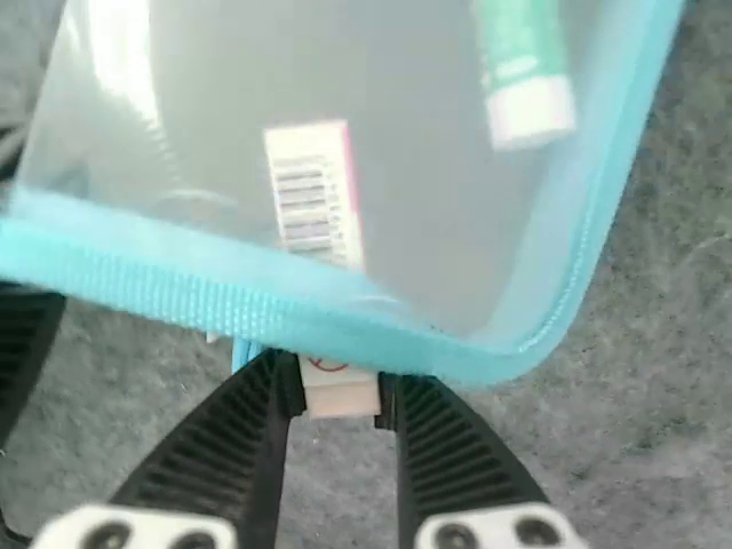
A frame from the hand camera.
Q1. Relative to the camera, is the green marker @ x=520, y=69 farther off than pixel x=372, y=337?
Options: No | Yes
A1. Yes

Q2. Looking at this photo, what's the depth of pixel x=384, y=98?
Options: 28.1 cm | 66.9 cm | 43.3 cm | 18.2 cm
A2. 18.2 cm

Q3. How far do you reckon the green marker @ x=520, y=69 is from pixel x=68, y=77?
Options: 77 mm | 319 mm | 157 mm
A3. 157 mm

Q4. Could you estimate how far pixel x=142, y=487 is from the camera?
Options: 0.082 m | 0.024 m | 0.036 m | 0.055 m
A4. 0.082 m

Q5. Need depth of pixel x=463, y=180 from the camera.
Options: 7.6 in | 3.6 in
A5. 7.6 in

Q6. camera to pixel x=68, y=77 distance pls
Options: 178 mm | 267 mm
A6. 178 mm

